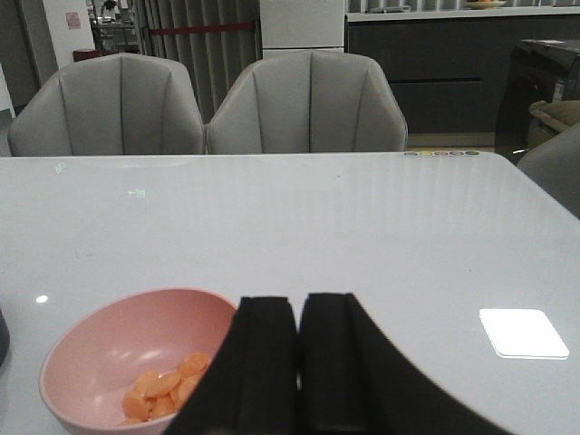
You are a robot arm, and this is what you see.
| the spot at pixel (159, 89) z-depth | 1.14m |
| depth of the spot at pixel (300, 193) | 0.69m |
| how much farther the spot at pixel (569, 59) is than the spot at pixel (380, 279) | 1.07m |
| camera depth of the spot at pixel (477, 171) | 0.74m |
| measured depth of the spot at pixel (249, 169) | 0.80m |
